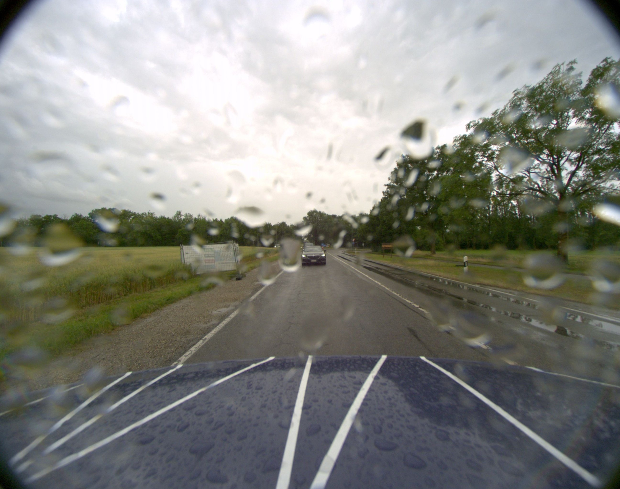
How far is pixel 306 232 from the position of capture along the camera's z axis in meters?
66.3

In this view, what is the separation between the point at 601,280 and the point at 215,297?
18.8 meters

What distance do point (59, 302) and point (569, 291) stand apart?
1690 centimetres

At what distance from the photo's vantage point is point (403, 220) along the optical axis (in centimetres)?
3183

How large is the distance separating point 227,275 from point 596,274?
21031 millimetres

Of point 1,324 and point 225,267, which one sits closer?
point 1,324

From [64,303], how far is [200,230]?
81.2 m

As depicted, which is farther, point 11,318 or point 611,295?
point 611,295

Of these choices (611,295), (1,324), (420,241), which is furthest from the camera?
(420,241)

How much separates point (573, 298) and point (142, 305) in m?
13.3

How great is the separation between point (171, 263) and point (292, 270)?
696 centimetres

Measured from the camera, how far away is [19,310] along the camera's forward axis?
5.27 metres

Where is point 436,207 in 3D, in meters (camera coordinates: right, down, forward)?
(14.84, -4.69, 25.82)

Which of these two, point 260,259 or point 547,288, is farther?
point 260,259

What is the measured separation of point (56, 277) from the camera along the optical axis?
7.34 metres

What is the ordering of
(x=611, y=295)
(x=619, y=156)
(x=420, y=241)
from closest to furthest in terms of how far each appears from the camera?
(x=611, y=295) < (x=619, y=156) < (x=420, y=241)

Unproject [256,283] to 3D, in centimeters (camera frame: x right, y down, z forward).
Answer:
(-258, 173, 1018)

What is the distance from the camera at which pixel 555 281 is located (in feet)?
33.3

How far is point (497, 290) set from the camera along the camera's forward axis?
8050mm

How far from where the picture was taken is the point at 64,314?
241 inches

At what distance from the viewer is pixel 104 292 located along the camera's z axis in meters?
7.18

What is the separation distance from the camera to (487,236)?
78.8m

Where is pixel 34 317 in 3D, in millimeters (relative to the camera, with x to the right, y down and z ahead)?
(-6906, 1766, 5437)
